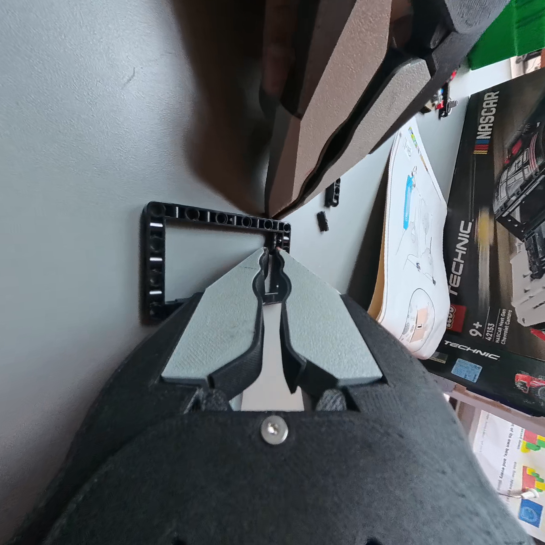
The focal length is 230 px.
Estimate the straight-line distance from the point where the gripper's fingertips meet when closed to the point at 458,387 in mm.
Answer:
324

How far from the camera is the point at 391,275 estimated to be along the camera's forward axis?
211mm

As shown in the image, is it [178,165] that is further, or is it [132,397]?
[178,165]

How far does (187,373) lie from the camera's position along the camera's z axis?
0.214 ft

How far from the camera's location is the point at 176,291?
122mm

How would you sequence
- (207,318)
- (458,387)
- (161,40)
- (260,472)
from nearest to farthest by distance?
(260,472) < (207,318) < (161,40) < (458,387)

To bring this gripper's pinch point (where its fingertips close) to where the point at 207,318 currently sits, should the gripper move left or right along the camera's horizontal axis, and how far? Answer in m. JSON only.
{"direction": "left", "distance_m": 0.023}

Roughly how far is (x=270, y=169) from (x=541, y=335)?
0.384 m

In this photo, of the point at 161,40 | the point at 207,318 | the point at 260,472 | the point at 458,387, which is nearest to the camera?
the point at 260,472

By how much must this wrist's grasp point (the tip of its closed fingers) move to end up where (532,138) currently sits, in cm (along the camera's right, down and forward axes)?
(34.8, -16.6, 15.3)

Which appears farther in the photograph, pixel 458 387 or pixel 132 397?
pixel 458 387

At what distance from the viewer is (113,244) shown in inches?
4.04

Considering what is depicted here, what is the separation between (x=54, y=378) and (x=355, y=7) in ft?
0.573

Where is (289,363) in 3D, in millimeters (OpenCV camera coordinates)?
(5, 29, 74)

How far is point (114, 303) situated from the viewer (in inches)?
4.14

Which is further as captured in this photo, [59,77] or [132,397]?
[59,77]

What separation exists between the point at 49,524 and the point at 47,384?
0.075 metres

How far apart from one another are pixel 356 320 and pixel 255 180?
0.346 ft

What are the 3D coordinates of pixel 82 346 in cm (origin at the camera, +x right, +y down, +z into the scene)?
(-8.3, 3.2, 10.0)

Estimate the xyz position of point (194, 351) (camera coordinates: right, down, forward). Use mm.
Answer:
(-24, 25, 71)

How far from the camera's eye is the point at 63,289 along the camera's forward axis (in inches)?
3.69

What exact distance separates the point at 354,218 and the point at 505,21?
353mm

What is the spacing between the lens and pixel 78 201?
9.4 cm

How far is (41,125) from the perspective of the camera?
8.5 cm

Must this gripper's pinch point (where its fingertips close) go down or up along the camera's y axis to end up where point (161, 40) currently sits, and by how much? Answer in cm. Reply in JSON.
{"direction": "up", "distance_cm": 9.2}

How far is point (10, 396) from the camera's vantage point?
0.287 ft

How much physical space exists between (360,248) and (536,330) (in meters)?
0.259
